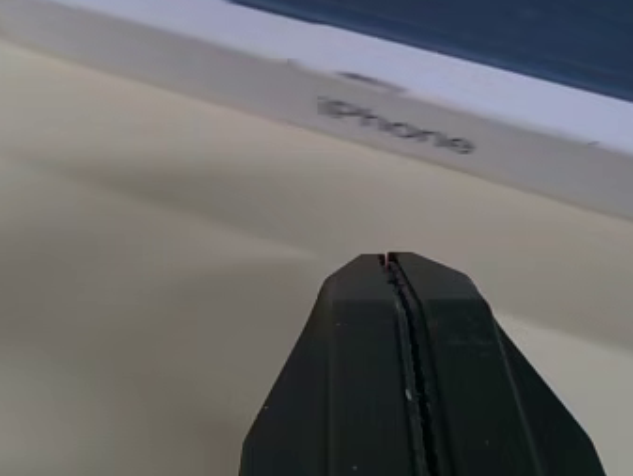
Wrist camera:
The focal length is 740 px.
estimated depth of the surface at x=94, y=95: 127 millimetres
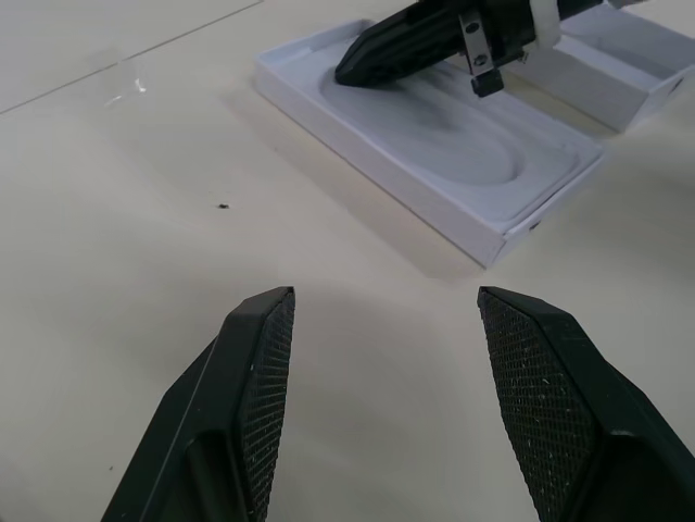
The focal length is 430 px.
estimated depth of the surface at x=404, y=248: 197 millimetres
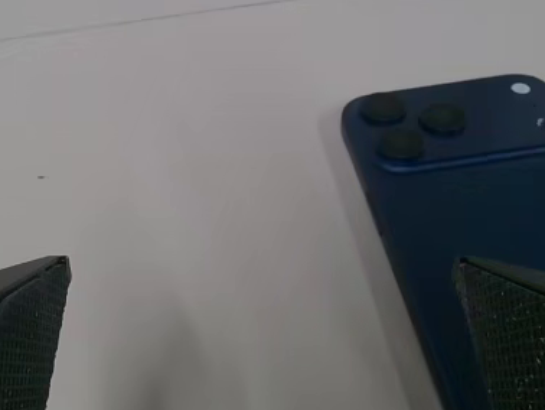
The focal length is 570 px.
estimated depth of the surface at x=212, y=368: 141 millimetres
